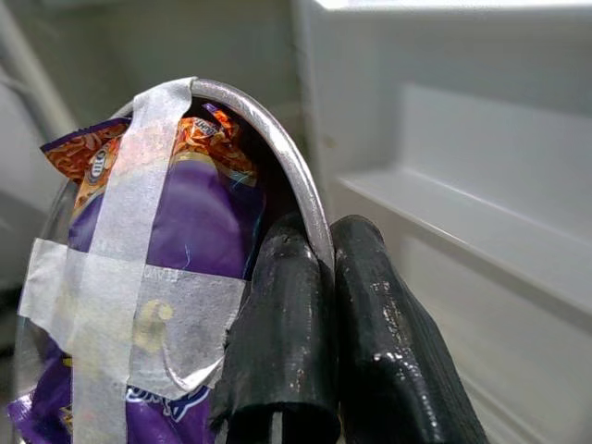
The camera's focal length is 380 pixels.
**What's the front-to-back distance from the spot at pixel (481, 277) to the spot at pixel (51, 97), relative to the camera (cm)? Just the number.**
12

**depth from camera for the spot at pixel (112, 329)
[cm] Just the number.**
11

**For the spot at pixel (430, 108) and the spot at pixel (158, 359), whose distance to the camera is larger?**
spot at pixel (430, 108)

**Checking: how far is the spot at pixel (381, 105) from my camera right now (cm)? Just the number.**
41

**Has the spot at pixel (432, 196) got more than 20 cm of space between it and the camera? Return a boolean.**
True

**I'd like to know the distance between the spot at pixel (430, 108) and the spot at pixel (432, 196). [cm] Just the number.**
9

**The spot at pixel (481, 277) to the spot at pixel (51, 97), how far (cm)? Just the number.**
57

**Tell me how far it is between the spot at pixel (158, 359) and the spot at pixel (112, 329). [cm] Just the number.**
2

